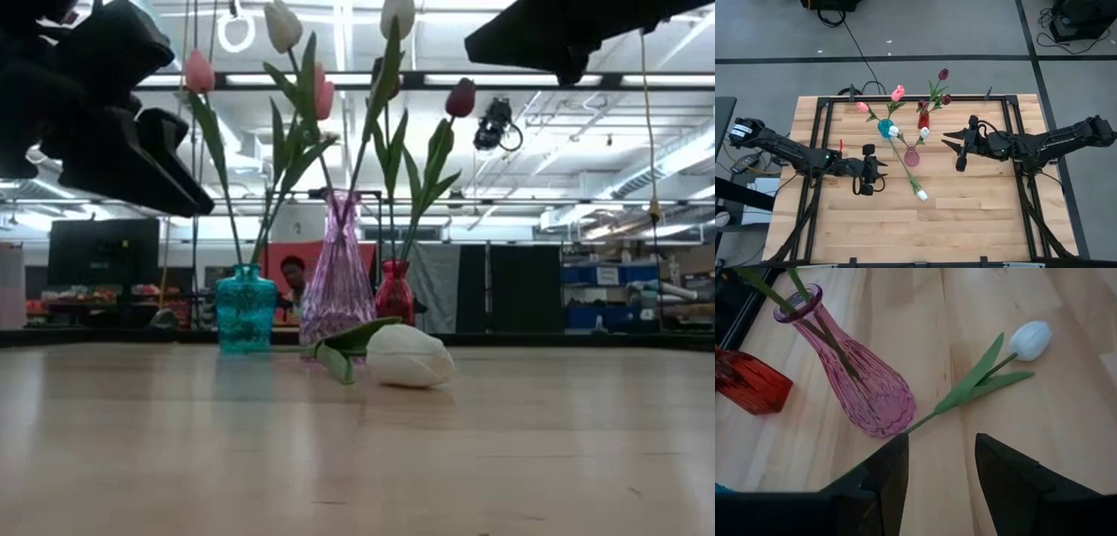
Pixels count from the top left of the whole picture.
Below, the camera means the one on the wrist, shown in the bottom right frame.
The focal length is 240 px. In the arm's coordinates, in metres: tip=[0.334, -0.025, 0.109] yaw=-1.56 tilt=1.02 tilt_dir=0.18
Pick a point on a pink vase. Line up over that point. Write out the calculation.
Pink vase: pixel (856, 380)
Where the gripper would land: (974, 506)
Gap right in the image ~ -0.083 m
Gap up in the image ~ 0.095 m
Image right, in the arm's axes = (cos(yaw), sin(yaw)) = (cos(-1.56), sin(-1.56)) = (0.011, -1.000)
Image up, in the arm's axes = (-sin(yaw), cos(yaw)) = (1.000, 0.011)
Move = gap right * image right + gap up * image up = -0.083 * (0.011, -1.000) + 0.095 * (1.000, 0.011) = (0.094, 0.084) m
New position = tip + move = (0.334, -0.025) + (0.094, 0.084) = (0.428, 0.059) m
Distance to move = sqrt(0.094**2 + 0.084**2) = 0.126 m
Lined up already (within 0.02 m)? 0.126 >= 0.02, so no
